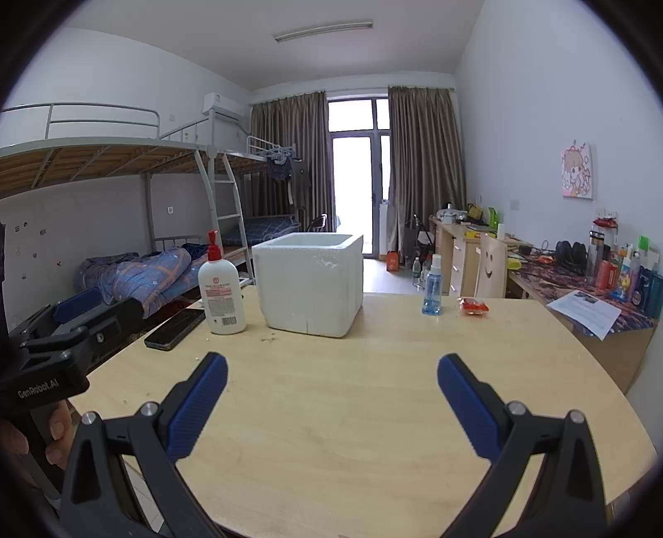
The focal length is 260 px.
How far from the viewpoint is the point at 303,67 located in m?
2.775

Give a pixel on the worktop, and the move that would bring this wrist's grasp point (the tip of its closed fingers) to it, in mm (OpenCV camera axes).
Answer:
(352, 414), offset (23, 123, 146)

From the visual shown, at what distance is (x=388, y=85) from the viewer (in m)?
2.945

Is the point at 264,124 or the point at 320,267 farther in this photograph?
the point at 264,124

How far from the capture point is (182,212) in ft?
8.615

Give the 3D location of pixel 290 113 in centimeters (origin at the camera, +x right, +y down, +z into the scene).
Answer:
(-67.2, -270.1, 338.1)

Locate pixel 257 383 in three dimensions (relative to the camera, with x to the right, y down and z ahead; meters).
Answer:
(-0.107, 0.145, 0.330)

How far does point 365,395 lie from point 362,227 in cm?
377.4

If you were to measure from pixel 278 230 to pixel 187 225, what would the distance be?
124.5 cm

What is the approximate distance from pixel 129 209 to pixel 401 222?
11.252 ft

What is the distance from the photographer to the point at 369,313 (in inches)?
21.30

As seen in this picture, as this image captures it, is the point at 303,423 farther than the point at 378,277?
No

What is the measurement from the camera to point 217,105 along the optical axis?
2578 mm

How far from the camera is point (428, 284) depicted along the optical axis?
508mm

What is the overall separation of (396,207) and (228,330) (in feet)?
11.284

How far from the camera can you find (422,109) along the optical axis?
2.929 metres

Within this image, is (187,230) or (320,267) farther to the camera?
(187,230)

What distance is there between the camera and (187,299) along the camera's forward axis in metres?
1.918
